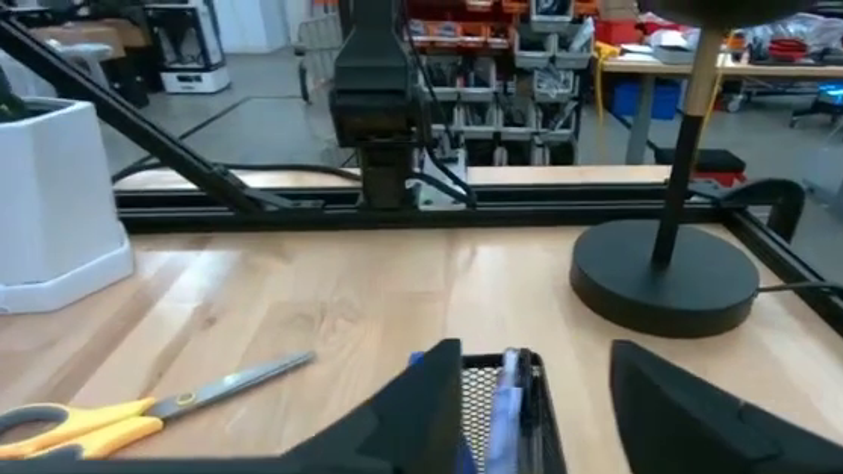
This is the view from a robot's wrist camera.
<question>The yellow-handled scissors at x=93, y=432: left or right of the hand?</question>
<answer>Hmm, left.</answer>
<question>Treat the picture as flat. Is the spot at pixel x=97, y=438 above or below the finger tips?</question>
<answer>The spot at pixel x=97, y=438 appears below the finger tips in the picture.</answer>
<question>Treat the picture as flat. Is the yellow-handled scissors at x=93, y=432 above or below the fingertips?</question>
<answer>The yellow-handled scissors at x=93, y=432 appears below the fingertips in the picture.</answer>
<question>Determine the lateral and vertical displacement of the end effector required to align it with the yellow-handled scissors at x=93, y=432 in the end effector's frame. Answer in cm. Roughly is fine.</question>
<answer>It's 23 centimetres to the left and 12 centimetres down.</answer>
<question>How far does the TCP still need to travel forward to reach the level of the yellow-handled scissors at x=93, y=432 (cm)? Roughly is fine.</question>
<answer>13 centimetres ahead.</answer>
